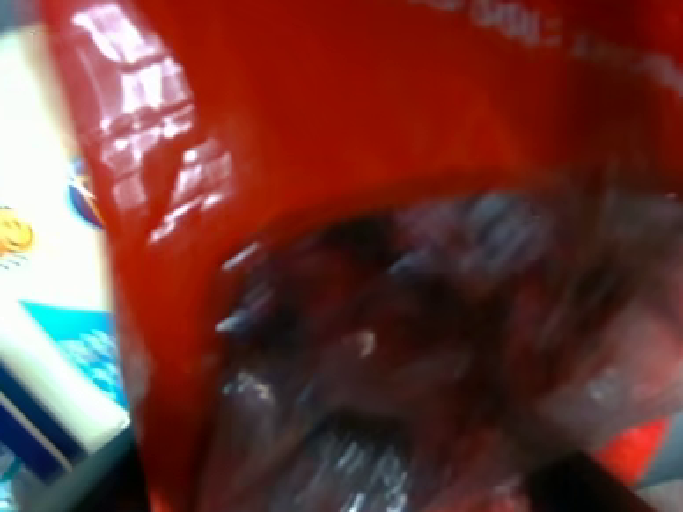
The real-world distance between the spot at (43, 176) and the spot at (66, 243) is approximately 0.5 inches.
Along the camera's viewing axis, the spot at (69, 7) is 3.7 inches out.
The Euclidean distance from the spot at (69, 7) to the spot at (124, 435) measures 2.7 inches.
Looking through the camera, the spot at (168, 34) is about 3.8 inches away.
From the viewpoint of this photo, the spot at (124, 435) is 3.2 inches away.
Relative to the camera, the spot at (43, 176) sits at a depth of 4.2 inches.
